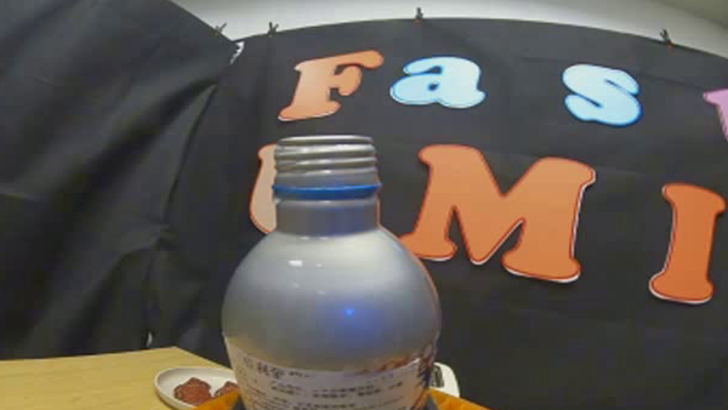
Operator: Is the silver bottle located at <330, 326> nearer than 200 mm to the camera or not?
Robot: yes
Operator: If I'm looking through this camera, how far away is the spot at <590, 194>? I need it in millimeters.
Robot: about 720 mm
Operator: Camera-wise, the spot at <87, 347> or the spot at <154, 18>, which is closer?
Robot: the spot at <87, 347>
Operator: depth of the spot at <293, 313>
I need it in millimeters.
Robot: about 90 mm
